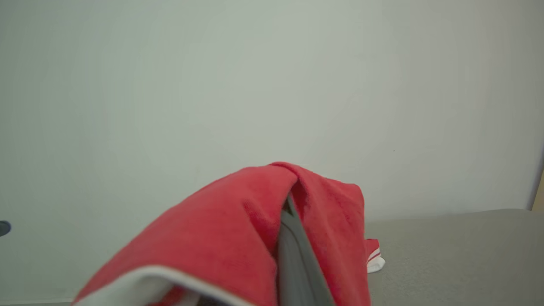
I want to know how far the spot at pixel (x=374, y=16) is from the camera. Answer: 654 millimetres
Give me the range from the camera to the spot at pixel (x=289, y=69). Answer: 633 millimetres
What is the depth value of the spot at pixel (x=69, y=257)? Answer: 583 millimetres
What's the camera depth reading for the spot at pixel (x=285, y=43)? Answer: 620 millimetres
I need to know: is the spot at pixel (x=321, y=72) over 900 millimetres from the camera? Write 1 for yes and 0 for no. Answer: 0
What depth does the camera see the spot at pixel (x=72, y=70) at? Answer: 532 millimetres
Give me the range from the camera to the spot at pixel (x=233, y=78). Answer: 609 millimetres
